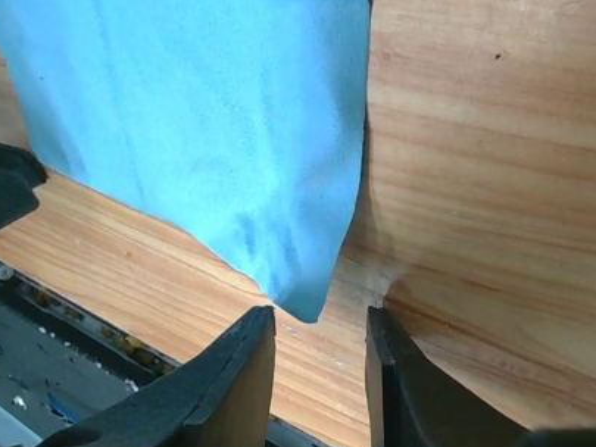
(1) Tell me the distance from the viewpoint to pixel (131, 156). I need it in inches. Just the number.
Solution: 7.3
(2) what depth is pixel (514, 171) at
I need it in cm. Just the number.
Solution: 10.8
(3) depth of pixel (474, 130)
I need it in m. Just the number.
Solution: 0.110
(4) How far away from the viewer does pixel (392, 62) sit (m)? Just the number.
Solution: 0.114
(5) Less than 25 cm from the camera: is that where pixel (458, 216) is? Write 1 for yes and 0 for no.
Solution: 1
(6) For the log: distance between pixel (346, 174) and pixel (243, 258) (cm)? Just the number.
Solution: 5.0
